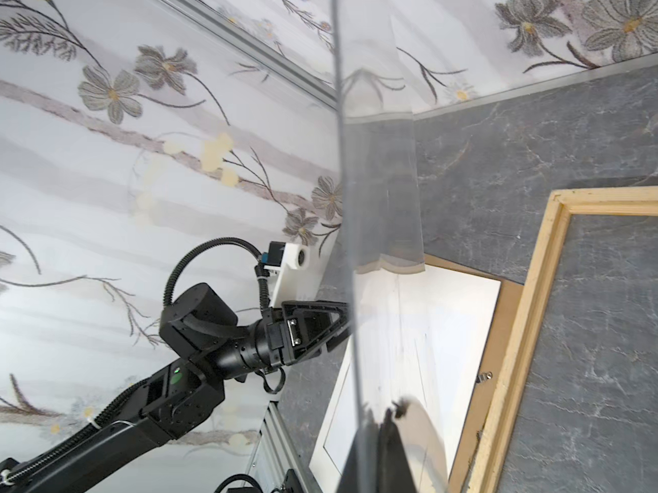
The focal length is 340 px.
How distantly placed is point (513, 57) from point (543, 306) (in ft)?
1.100

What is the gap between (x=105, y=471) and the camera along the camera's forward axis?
0.439 meters

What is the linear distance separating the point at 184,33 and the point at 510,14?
61.8 cm

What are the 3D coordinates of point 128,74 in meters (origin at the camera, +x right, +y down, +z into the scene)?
(-0.371, -0.305, 0.713)

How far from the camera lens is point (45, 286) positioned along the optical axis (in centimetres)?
72.0

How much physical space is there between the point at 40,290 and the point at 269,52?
622mm

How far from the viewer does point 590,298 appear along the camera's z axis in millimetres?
312

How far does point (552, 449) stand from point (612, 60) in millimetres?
427

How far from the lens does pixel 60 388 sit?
754 millimetres

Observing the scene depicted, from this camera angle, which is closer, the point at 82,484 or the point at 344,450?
the point at 82,484

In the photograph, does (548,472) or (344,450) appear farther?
(344,450)

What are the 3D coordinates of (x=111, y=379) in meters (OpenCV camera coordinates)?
(-0.445, 0.261, 0.785)

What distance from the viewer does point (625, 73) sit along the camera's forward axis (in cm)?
34.3

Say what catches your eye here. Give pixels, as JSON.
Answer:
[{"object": "clear pane", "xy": [381, 209]}]

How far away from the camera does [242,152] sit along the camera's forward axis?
2.658 feet

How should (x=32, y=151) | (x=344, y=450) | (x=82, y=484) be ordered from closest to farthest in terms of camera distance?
(x=82, y=484) < (x=344, y=450) < (x=32, y=151)

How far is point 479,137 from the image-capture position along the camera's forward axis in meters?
0.520

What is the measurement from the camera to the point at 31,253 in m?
0.705
